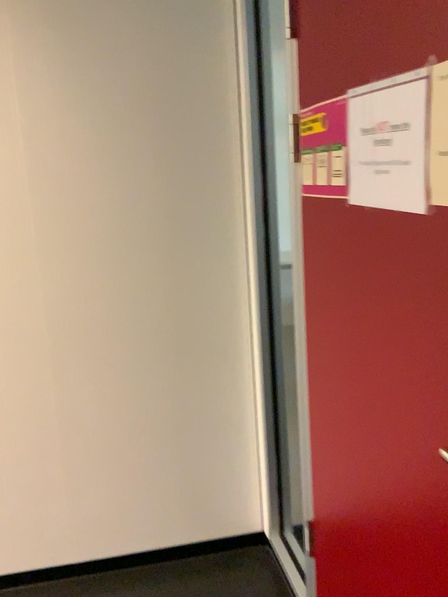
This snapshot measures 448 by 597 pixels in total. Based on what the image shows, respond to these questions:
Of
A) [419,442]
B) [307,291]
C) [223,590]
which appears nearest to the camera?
[419,442]

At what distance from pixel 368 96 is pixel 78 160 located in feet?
3.74

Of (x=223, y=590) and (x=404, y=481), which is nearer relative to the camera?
(x=404, y=481)

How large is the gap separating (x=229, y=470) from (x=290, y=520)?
1.07ft

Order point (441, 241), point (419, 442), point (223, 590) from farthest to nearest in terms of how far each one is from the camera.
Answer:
point (223, 590)
point (419, 442)
point (441, 241)

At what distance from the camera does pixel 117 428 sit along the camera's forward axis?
85.9 inches

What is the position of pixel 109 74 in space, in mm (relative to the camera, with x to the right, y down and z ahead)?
(-378, -739, 1942)

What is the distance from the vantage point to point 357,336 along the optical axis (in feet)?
4.29

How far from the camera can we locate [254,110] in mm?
1982

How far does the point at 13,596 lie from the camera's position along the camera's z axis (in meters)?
2.19

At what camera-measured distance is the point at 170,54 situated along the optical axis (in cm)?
197

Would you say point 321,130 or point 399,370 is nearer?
point 399,370

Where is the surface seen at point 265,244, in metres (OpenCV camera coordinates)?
(0.14, -0.19, 2.09)

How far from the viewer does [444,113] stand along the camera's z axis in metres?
0.87

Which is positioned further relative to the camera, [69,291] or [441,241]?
[69,291]

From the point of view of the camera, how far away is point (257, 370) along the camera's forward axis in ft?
7.35

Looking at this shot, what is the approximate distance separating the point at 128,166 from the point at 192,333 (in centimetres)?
64

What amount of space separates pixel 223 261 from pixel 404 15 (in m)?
1.26

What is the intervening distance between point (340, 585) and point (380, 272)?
0.91m

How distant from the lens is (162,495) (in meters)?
2.27

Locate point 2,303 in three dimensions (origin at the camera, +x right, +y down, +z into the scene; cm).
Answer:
(-75, 2, 201)

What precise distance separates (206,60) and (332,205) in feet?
2.99

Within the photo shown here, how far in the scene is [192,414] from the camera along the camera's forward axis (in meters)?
2.23
